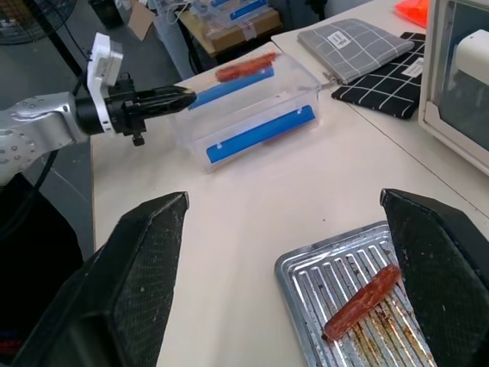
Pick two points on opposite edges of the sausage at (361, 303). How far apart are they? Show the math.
Real size ≈ 1.7 cm
Edges: (354, 296), (369, 311)
Size in pixels = √((369 - 354)² + (311 - 296)²) = 21 px
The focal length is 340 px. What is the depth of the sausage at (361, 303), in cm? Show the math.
Depth = focal length × real size / size in pixels = 340 × 1.7 / 21 = 27.5 cm
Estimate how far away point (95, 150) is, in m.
0.552
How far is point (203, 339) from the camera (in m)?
0.319
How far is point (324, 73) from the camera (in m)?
0.579
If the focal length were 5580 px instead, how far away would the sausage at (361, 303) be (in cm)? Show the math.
Depth = focal length × real size / size in pixels = 5580 × 1.7 / 21 = 451.7 cm
